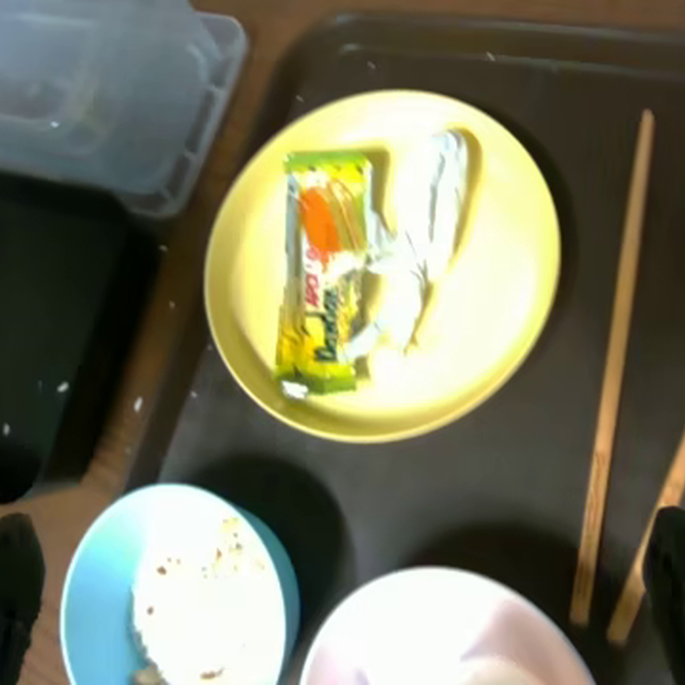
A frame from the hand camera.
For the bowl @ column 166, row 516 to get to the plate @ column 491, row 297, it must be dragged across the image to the right.
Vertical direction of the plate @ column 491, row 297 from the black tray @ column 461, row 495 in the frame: up
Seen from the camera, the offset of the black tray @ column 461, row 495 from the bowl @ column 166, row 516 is 146 mm to the right, 16 mm up and 21 mm back.
